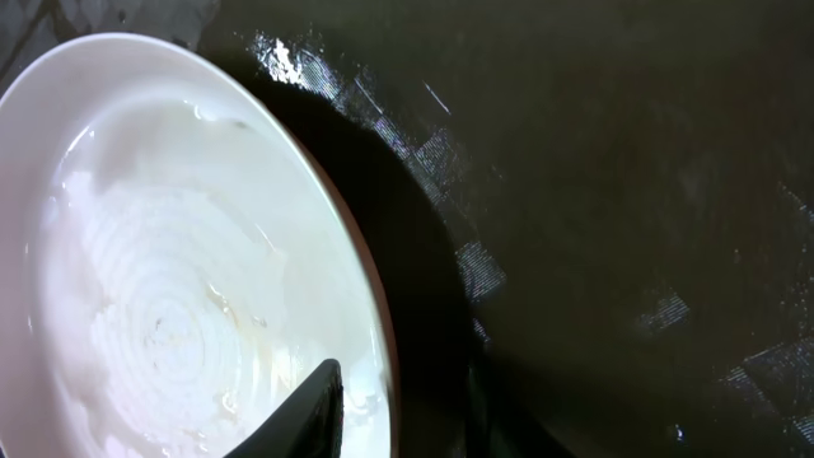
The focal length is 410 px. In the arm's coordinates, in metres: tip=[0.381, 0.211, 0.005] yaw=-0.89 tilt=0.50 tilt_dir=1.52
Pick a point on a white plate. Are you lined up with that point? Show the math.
White plate: pixel (108, 70)
Going straight down, the gripper lands at: (420, 358)
Offset right in the picture ≈ -0.095 m
Offset up in the picture ≈ 0.078 m
Picture right, in the arm's axes = (cos(yaw), sin(yaw)) = (cos(-0.89), sin(-0.89)) = (0.629, -0.777)
Picture up, in the arm's axes = (-sin(yaw), cos(yaw)) = (0.777, 0.629)
Move = offset right · picture right + offset up · picture up = -0.095 · (0.629, -0.777) + 0.078 · (0.777, 0.629) = (0.001, 0.123) m
Target = tip + move = (0.381, 0.211) + (0.001, 0.123) = (0.382, 0.334) m
Length of the move = √(0.001² + 0.123²) = 0.123 m
Lined up (within 0.02 m)? 0.123 ≥ 0.02, so no
